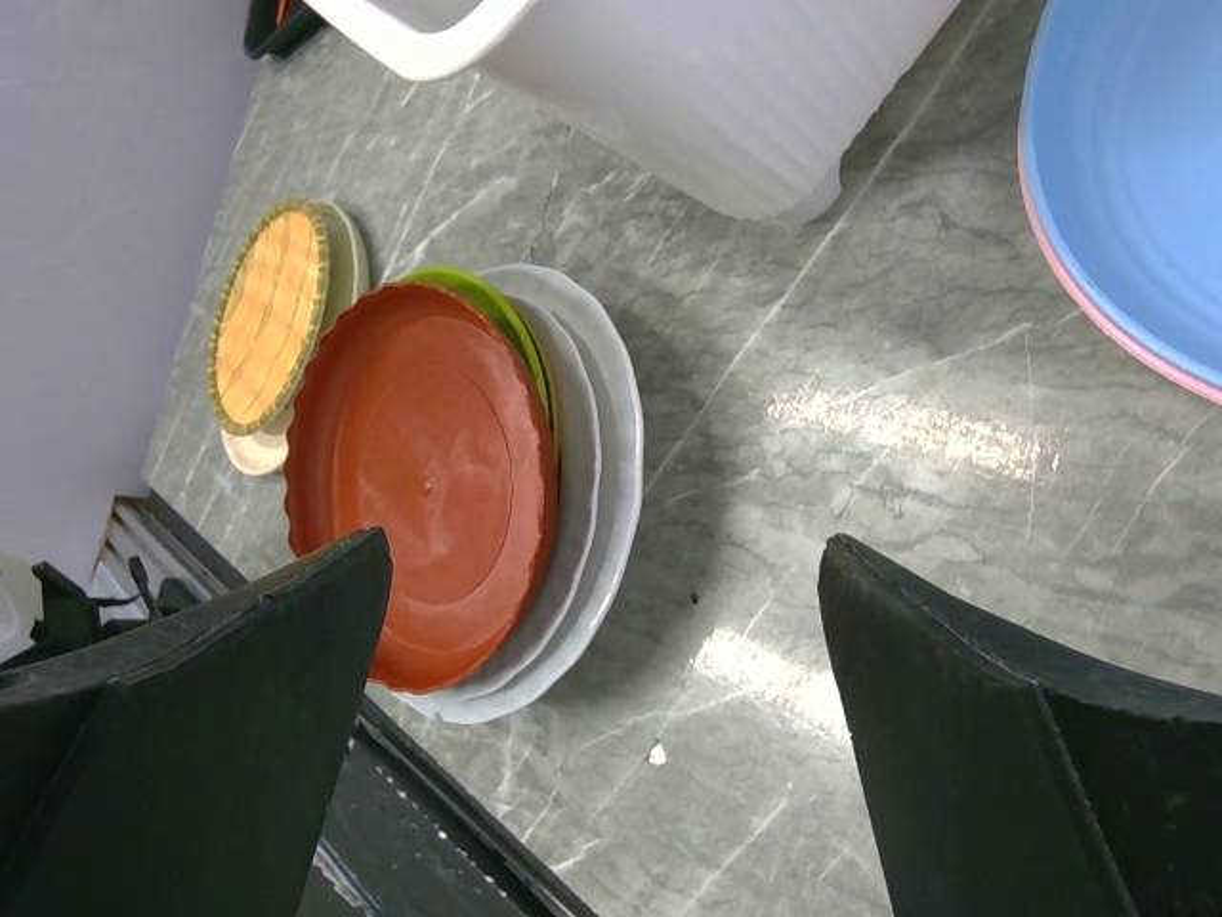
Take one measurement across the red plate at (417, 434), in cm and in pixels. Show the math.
Real size ≈ 17.2 cm
Edges: (421, 285), (421, 692)
Size in pixels = 692 - 285 = 407 px
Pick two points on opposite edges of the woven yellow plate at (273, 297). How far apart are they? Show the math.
Real size ≈ 17.5 cm
Edges: (240, 435), (298, 201)
Size in pixels = sqrt((298 - 240)^2 + (435 - 201)^2) = 241 px
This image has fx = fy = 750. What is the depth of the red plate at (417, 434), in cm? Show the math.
Distance = focal length * real size / size in pixels = 750 * 17.2 / 407 = 31.7 cm
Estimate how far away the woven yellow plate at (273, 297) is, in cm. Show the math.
Distance = focal length * real size / size in pixels = 750 * 17.5 / 241 = 54.5 cm
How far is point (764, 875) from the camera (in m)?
0.264
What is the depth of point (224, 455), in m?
0.625
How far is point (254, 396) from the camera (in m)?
0.547
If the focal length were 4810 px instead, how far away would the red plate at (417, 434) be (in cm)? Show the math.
Distance = focal length * real size / size in pixels = 4810 * 17.2 / 407 = 203.3 cm
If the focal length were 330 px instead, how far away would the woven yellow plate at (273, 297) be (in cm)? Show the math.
Distance = focal length * real size / size in pixels = 330 * 17.5 / 241 = 24.0 cm
